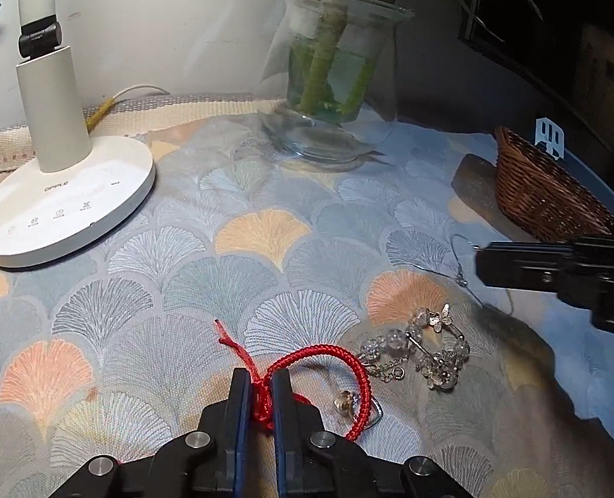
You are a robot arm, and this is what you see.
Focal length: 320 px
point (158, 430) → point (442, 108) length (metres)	0.544
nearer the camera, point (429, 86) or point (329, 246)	point (329, 246)
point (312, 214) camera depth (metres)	0.213
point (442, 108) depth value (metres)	0.449
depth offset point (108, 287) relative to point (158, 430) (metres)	0.045
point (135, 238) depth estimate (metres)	0.170
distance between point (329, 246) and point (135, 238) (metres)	0.119
